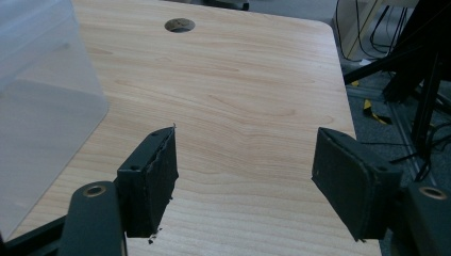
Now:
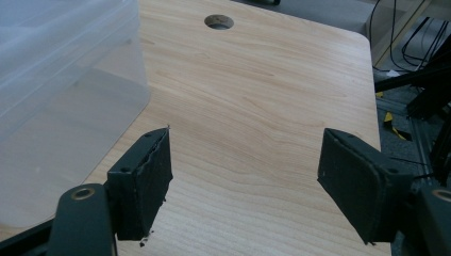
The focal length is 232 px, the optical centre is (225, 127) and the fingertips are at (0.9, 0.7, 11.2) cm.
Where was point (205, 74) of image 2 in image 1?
[168, 77]
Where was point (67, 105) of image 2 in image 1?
out of view
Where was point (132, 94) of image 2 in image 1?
[84, 105]
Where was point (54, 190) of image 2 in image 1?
out of view
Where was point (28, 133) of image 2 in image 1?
out of view
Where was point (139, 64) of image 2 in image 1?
[89, 73]
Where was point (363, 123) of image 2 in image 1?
[334, 106]
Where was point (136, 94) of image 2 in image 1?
[91, 105]
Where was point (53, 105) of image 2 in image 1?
out of view
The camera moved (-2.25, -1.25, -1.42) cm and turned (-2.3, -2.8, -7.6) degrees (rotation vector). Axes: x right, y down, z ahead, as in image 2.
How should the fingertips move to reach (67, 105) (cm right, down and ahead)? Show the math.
Same point in image 1: out of view, so can't triangulate
Estimated depth ≈ 16.1 cm
Right of the camera = (x - centre x) × depth / focal length = (67 - 225) × 16.1 / 232 = -11.0 cm
Down from the camera = (y - centre y) × depth / focal length = (105 - 127) × 16.1 / 232 = -1.5 cm
Offset = (right, down, depth) - fingertips = (-11.0, -1.5, 16.1) - (0.9, 0.7, 11.2) = (-11.9, -2.2, 4.9) cm
If I closed now, would that point be between the fingertips? no
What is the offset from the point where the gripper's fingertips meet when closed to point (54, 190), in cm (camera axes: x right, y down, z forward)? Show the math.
Same point in image 1: out of view, so can't triangulate
Estimated depth ≈ 17.4 cm
Right of the camera = (x - centre x) × depth / focal length = (54 - 225) × 17.4 / 232 = -12.8 cm
Down from the camera = (y - centre y) × depth / focal length = (190 - 127) × 17.4 / 232 = 4.7 cm
Offset = (right, down, depth) - fingertips = (-12.8, 4.7, 17.4) - (0.9, 0.7, 11.2) = (-13.7, 4.0, 6.2) cm
If I closed now, would that point be between the fingertips? no
